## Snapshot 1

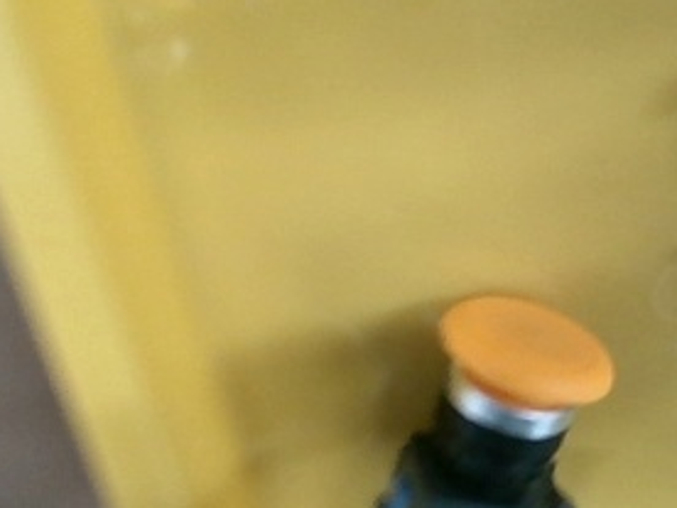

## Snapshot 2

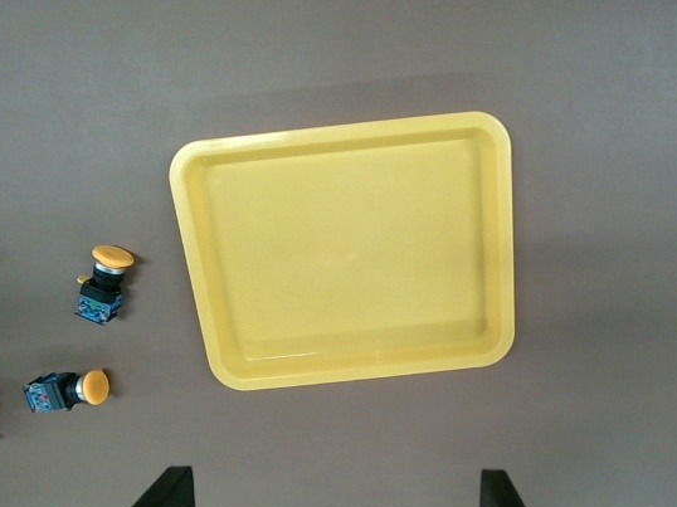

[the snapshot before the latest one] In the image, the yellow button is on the right.
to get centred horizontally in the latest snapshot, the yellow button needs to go right.
